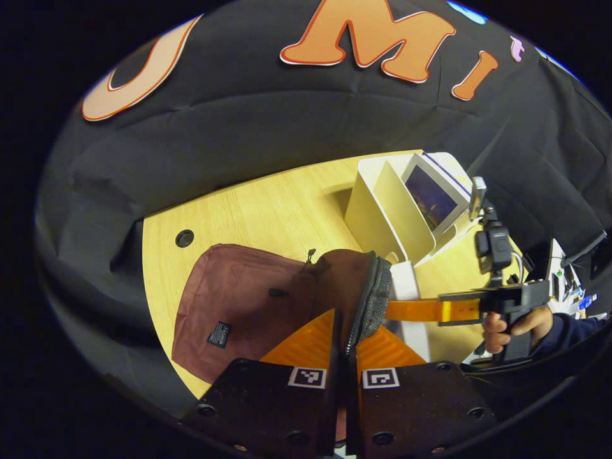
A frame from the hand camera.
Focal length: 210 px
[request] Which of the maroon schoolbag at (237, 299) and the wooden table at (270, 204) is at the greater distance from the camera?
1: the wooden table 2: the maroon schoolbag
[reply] 1
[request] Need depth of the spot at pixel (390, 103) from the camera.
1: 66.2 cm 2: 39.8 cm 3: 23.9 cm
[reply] 2
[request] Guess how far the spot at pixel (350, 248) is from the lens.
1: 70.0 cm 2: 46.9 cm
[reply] 2
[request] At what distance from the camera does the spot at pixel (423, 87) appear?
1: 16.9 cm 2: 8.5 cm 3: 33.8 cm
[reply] 3
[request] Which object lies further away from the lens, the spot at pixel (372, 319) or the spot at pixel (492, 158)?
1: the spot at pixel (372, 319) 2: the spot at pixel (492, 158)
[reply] 2
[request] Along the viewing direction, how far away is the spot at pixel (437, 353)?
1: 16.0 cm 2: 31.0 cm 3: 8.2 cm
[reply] 2
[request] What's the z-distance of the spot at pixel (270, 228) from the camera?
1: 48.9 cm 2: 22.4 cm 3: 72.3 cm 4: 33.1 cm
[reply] 1
